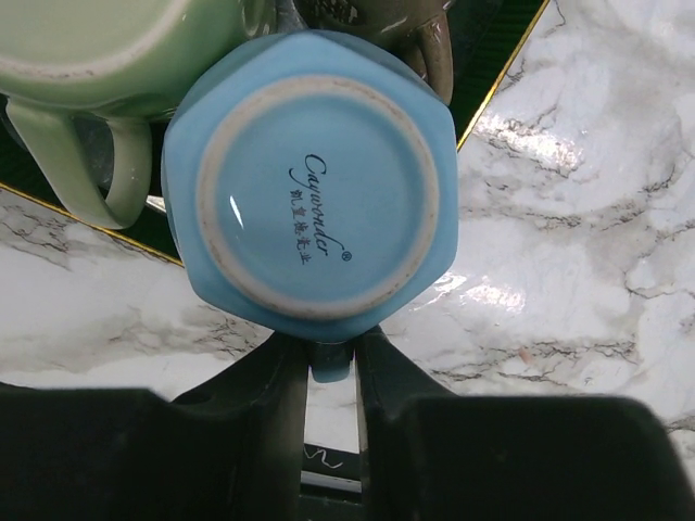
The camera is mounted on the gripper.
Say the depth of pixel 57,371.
The camera sees pixel 57,371 at a depth of 21.4 cm.
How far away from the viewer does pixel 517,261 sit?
The depth of pixel 517,261 is 22.5 cm.
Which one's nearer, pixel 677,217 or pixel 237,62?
Between pixel 677,217 and pixel 237,62, the one closer to the camera is pixel 237,62.
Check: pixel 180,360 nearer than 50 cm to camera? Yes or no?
Yes
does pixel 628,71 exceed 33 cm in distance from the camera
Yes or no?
No
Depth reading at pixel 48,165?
Pixel 48,165 appears at a camera distance of 11.4 cm.
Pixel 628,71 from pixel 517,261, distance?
The real-world distance between pixel 628,71 and pixel 517,261 is approximately 10.3 cm.
